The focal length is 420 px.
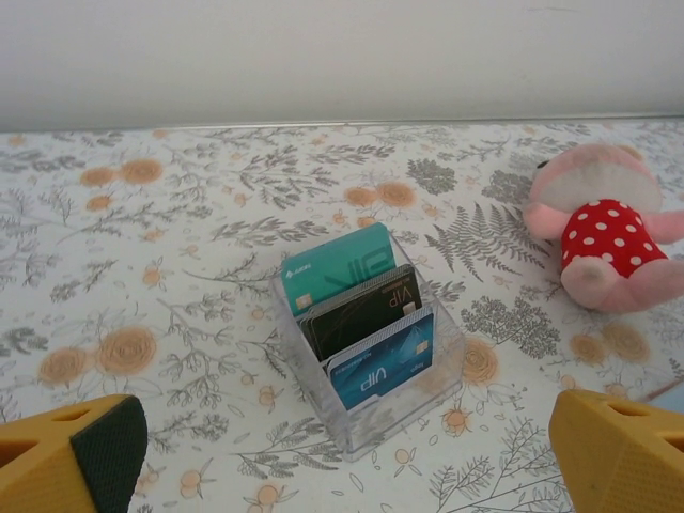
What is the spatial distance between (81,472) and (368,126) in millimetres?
506

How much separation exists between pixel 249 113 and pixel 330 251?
0.337 meters

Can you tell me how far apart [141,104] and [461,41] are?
0.412 metres

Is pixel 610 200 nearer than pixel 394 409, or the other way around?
pixel 394 409

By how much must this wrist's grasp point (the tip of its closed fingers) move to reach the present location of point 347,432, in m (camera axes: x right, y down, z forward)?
(0.004, 0.074, 0.166)

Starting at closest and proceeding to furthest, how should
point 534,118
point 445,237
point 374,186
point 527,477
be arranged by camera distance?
1. point 527,477
2. point 445,237
3. point 374,186
4. point 534,118

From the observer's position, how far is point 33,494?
64mm

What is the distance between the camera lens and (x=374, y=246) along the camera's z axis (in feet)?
1.023

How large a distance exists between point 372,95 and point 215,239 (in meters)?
0.322

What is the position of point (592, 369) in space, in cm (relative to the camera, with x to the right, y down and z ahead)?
(20.9, 9.2, 34.2)

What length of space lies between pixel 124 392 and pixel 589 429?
0.946 ft

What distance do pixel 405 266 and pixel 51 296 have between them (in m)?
0.273

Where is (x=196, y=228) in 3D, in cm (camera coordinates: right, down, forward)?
(-13.0, -2.6, 38.7)

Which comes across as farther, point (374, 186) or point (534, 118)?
point (534, 118)

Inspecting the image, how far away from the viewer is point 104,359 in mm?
298

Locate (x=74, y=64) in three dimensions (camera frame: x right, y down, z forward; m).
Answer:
(-0.293, -0.214, 0.463)

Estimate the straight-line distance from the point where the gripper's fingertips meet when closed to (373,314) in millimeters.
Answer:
199

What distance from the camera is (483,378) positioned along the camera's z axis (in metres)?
0.325

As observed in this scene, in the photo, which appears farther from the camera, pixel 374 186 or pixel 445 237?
pixel 374 186

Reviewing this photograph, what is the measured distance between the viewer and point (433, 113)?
24.30 inches

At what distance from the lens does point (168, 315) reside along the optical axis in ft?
1.071

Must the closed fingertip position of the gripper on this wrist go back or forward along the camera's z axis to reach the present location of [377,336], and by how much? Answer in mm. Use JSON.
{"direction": "forward", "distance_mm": 179}

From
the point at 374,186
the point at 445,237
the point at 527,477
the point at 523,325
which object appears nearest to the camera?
the point at 527,477

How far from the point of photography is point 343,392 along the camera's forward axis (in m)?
0.268

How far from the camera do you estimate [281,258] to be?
1.235 feet

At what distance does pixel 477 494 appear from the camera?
0.271 m

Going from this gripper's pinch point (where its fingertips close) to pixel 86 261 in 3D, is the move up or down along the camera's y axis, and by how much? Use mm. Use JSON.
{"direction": "up", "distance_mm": 31}
